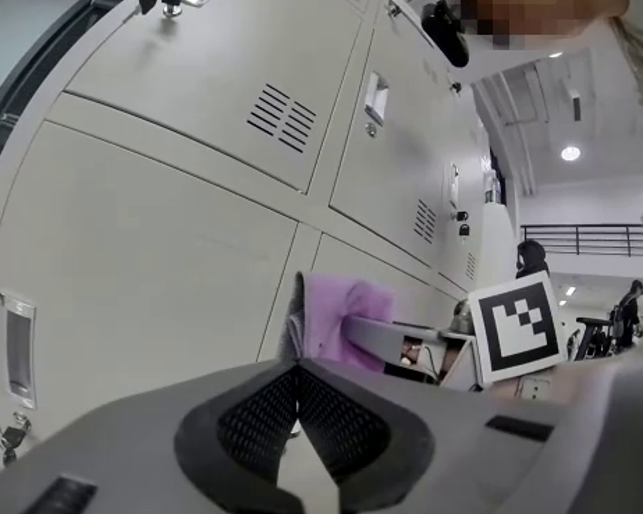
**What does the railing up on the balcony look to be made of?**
It looks like dark-painted metal.

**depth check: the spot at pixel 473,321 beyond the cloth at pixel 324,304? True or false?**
False.

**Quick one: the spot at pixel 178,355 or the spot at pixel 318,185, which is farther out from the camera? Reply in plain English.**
In terms of distance to the camera, between the spot at pixel 318,185 and the spot at pixel 178,355 the larger belongs to the spot at pixel 318,185.

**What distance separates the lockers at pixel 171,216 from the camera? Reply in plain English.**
The lockers at pixel 171,216 appears at a camera distance of 0.141 m.

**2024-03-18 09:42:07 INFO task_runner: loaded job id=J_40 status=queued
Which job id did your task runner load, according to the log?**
The log says the task runner loaded job id J_40.

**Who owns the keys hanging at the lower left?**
I can't tell from the photo.

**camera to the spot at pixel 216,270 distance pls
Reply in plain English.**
The estimated depth of the spot at pixel 216,270 from the camera is 0.166 m.

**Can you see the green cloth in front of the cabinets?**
I see a cloth in front of the cabinets, but it's pinkish-purple and grey, not green.

